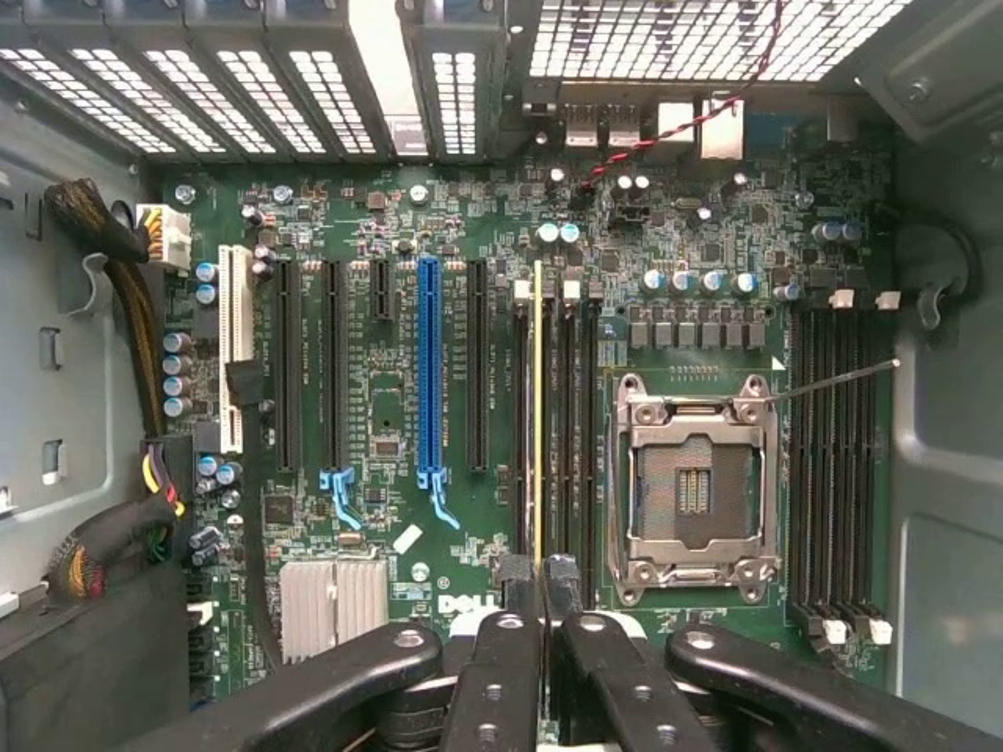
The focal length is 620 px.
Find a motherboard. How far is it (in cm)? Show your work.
Position in the image: (521, 356)
Edges: (170, 417), (889, 401)
Span in pixels = √((889 − 170)² + (417 − 401)²) = 719 px
Real span ≈ 32.0 cm
Depth = focal length × real span / span in pixels = 620 × 32.0 / 719 = 27.6 cm
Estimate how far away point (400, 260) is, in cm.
26.9
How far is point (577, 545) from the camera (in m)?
0.271
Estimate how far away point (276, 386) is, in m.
0.259
